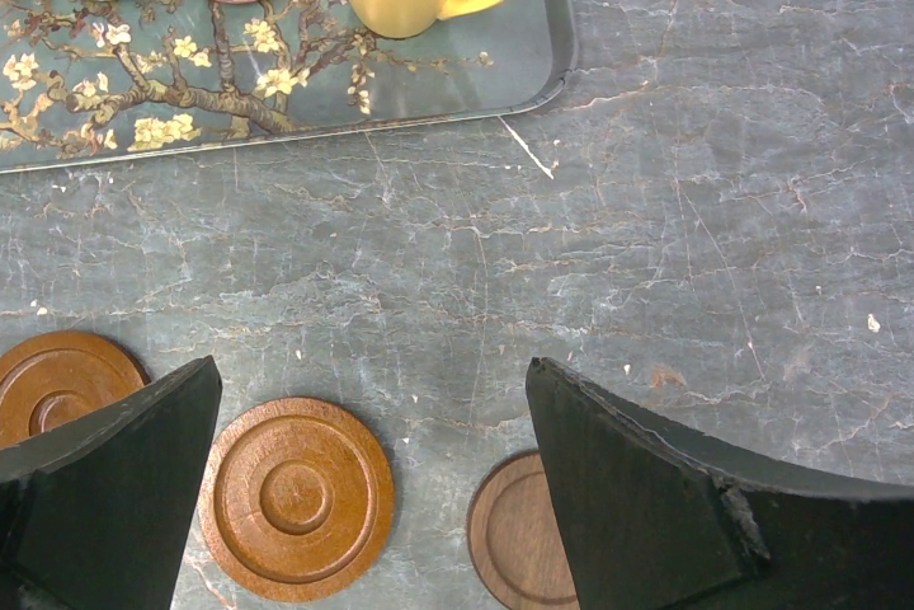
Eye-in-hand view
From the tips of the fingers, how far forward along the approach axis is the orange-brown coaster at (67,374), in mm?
Around 89 millimeters
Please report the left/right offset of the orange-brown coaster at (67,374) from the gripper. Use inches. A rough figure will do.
Left by 7 inches
